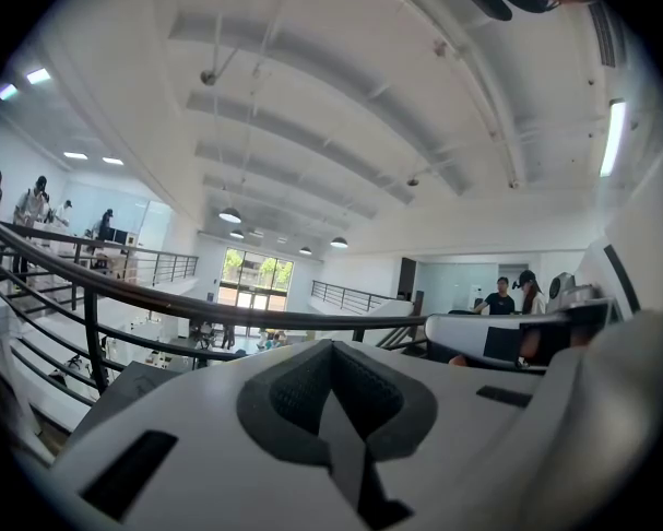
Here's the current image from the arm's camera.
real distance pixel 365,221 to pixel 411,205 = 177 cm.
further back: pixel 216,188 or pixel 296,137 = Pixel 216,188.
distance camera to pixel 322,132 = 265 cm.
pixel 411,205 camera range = 448 cm.
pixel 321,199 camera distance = 481 cm.
